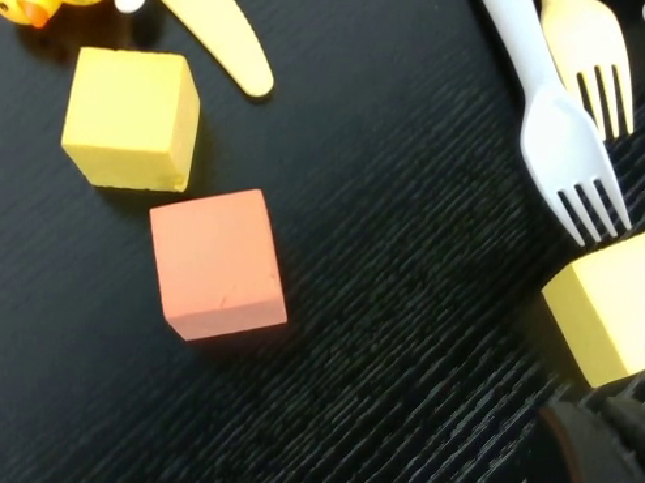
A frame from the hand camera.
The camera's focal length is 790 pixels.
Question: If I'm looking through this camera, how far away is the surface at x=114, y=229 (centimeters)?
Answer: About 27.4 centimeters

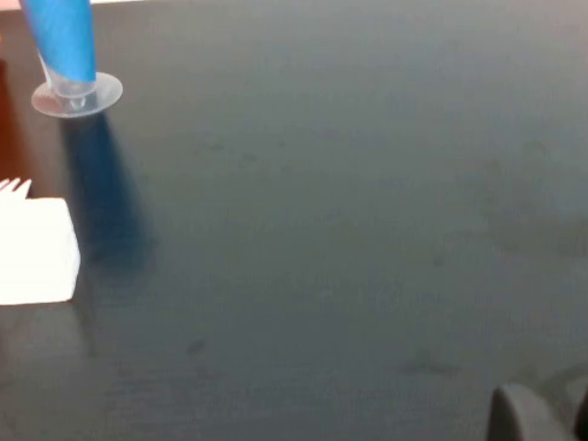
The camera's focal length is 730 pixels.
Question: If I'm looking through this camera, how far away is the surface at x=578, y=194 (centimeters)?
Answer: About 34.1 centimeters

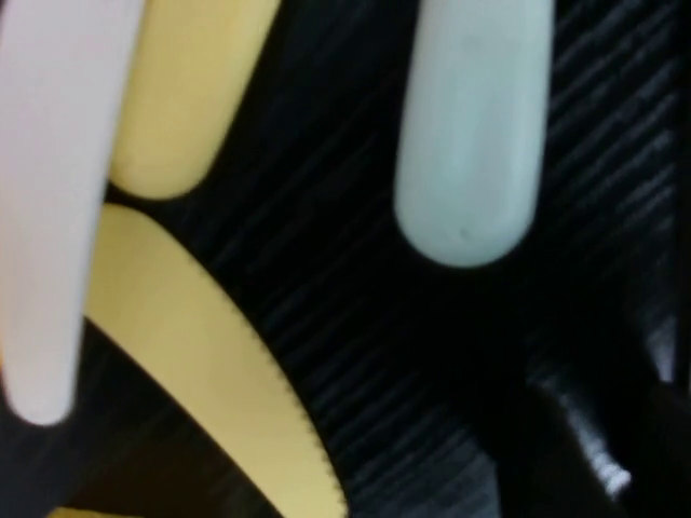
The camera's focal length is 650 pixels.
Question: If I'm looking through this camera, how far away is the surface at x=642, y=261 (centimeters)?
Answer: About 10.7 centimeters

